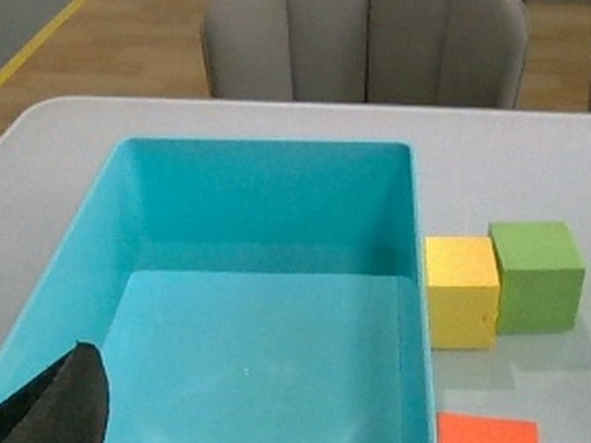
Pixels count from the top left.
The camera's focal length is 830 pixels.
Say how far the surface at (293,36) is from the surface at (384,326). approx. 55.6cm
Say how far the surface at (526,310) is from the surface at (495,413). approx. 8.7cm
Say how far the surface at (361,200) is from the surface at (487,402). approx. 20.0cm
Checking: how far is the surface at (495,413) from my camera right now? approx. 54.4cm
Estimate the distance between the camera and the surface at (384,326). approx. 61.8cm
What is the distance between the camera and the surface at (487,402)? approx. 55.2cm
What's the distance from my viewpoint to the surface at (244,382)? approx. 57.5cm
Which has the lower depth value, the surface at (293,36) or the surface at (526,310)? the surface at (526,310)
